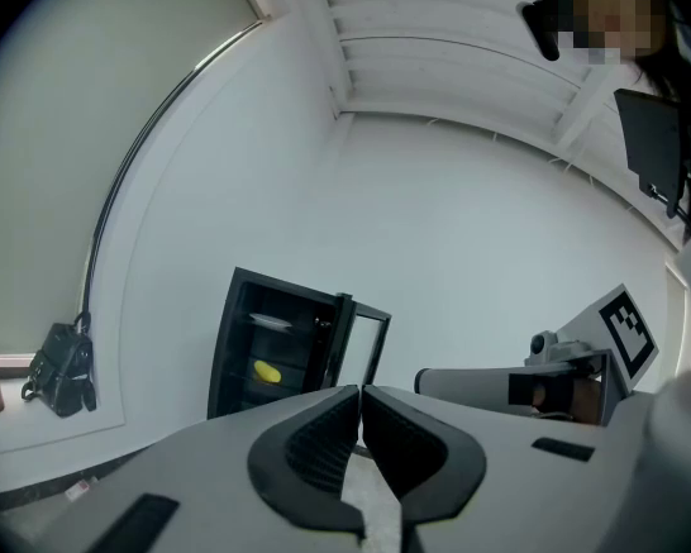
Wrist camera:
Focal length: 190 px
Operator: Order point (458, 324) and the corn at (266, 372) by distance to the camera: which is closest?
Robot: Comparing point (458, 324) and the corn at (266, 372), the smaller distance from the camera belongs to the corn at (266, 372).
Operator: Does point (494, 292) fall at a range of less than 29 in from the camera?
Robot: Nope
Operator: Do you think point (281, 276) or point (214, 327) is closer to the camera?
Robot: Between point (281, 276) and point (214, 327), the one that comes first in depth is point (214, 327).
